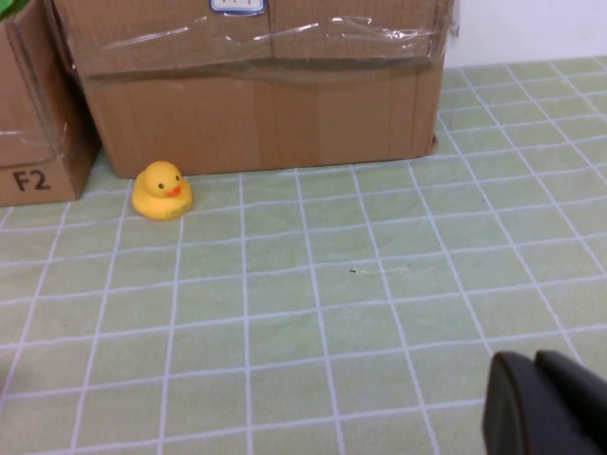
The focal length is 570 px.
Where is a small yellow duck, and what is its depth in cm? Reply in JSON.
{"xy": [161, 196], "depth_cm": 44.3}
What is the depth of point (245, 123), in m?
0.468
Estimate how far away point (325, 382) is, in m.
0.336
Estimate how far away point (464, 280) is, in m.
0.391
